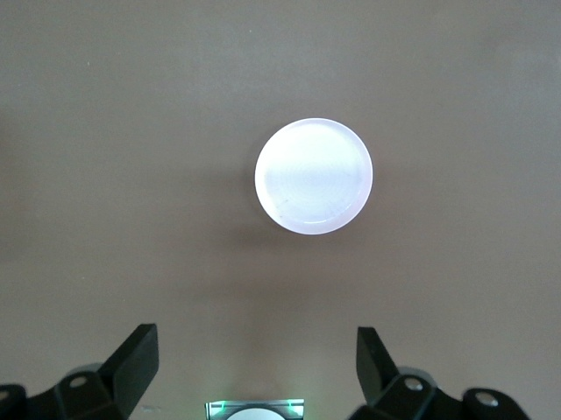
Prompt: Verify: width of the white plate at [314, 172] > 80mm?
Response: Yes

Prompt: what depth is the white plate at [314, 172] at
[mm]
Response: 545mm

